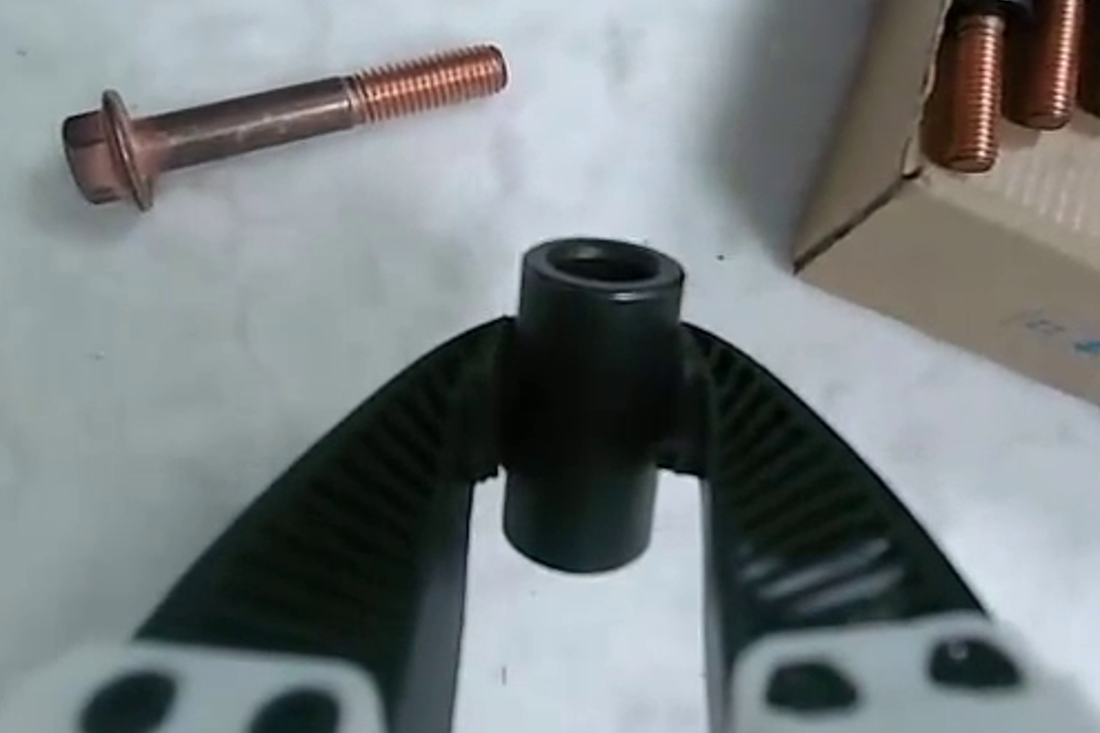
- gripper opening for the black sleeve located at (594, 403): 25 millimetres
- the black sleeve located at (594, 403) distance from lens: 120 millimetres
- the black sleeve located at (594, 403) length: 42 millimetres
